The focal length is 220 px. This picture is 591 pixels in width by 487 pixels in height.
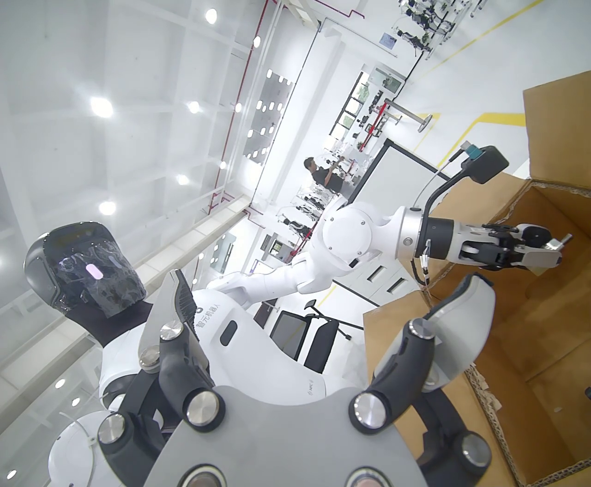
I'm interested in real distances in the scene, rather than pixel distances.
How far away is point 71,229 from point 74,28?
11.897 ft

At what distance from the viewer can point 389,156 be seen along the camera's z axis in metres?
0.825

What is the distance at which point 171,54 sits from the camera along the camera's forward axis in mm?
3307

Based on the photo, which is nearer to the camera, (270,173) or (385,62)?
(385,62)

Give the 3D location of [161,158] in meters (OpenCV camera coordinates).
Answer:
(-2.375, -1.601, 4.068)

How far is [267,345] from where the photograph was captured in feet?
1.708

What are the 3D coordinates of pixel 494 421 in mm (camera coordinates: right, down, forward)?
(191, 163, 201)

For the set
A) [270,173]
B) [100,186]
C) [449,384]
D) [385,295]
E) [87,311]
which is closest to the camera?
[449,384]

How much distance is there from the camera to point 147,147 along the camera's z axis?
12.296ft

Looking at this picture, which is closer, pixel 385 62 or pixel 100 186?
pixel 100 186

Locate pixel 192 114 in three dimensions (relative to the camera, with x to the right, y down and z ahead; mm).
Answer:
(-1863, -2504, 4172)

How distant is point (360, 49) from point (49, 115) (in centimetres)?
538.2

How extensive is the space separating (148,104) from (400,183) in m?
4.160

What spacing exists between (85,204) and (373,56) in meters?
5.936

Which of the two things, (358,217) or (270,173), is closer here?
(358,217)

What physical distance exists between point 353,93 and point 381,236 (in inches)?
225.97

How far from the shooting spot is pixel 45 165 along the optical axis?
2655mm

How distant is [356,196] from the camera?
0.916 m

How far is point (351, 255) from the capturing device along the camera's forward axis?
335mm

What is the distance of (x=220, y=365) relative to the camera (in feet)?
1.368

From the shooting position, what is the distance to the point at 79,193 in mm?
3167

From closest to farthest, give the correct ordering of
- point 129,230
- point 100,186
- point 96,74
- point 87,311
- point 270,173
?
1. point 87,311
2. point 96,74
3. point 100,186
4. point 129,230
5. point 270,173

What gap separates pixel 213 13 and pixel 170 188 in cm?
316.1
